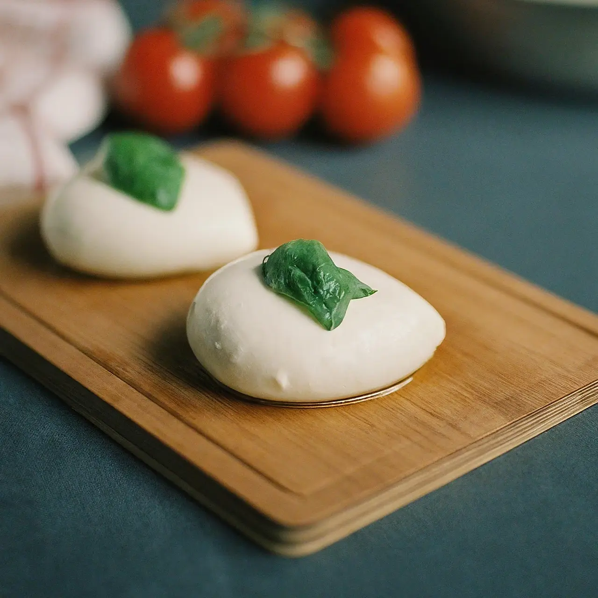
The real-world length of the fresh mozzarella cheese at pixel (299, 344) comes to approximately 9.4cm.
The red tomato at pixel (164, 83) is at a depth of 76.8cm.
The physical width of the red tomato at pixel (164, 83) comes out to 5.9cm.
